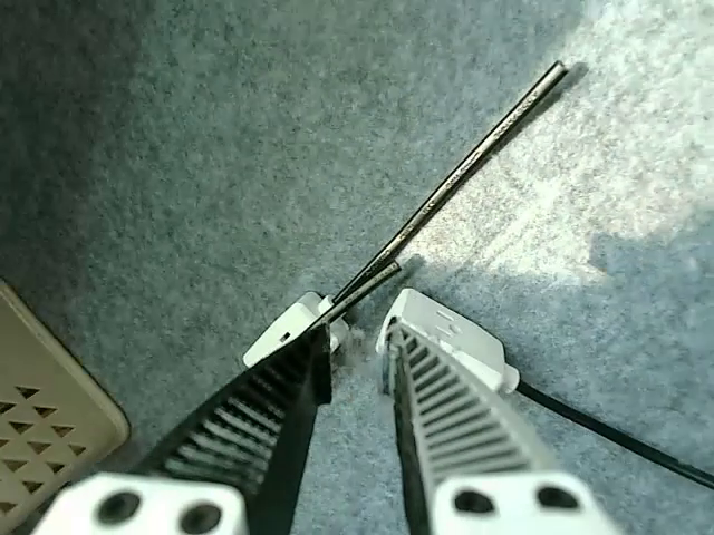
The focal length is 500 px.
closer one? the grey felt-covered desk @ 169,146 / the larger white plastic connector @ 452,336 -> The larger white plastic connector.
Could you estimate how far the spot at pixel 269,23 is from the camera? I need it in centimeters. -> Approximately 20.1 centimeters.
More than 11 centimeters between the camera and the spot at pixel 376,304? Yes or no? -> Yes.
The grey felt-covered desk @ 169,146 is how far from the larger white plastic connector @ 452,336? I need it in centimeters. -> Approximately 16.1 centimeters.
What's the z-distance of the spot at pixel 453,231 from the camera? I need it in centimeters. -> Approximately 20.3 centimeters.
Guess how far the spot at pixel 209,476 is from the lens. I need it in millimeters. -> Approximately 81 millimeters.
